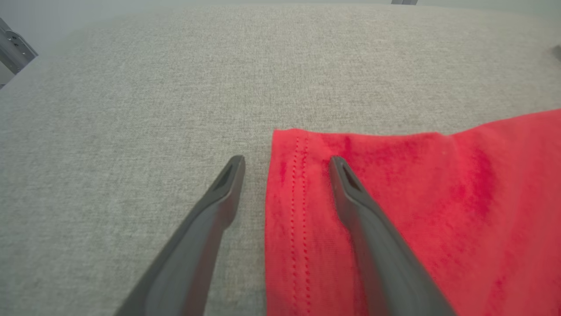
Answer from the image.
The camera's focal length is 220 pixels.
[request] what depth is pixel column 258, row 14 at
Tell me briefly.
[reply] 0.219 metres, roughly.
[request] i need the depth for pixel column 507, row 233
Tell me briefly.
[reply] Close to 0.086 metres.
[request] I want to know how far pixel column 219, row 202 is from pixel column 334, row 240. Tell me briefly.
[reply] I get 0.051 metres.
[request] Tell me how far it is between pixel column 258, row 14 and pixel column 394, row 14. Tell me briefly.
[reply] Just about 0.144 metres.
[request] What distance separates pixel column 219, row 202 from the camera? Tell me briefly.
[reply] About 0.077 metres.
